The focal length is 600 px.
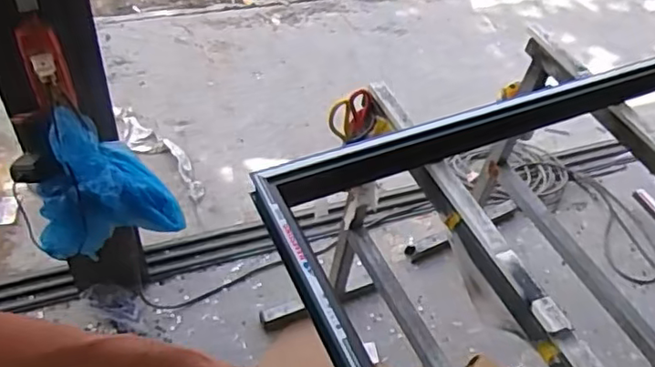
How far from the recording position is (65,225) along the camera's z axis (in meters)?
1.098

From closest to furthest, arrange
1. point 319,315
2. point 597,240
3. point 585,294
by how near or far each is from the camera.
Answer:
point 319,315
point 585,294
point 597,240

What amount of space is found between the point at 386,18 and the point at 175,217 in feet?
5.411

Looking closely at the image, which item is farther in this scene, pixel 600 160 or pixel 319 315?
pixel 600 160

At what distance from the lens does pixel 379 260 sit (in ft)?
4.359

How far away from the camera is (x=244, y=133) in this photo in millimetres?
2068

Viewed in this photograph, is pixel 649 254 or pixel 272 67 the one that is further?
pixel 272 67

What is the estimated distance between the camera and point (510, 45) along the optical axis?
240.8cm

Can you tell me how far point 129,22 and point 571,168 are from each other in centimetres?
176.2

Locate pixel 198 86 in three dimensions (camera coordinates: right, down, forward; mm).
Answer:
(-470, -352, 2166)

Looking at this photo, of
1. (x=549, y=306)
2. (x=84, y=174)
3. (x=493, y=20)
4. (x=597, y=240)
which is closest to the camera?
(x=549, y=306)

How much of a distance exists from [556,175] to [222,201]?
1.089m

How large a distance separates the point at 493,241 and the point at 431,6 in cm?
191.9

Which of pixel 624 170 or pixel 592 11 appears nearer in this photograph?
pixel 624 170

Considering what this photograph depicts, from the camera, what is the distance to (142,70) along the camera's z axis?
85.68 inches

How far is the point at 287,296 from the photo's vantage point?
1.609m

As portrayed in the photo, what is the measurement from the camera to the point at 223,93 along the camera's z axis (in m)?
2.154

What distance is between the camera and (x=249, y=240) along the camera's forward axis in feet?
5.722

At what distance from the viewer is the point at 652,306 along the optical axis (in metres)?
1.716

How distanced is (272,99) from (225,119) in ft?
0.598

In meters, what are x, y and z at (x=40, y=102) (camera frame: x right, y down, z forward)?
(-0.490, -0.139, 1.017)

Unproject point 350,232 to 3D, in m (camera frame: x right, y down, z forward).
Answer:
(0.055, 0.117, 1.419)

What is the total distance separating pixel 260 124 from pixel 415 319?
3.418ft
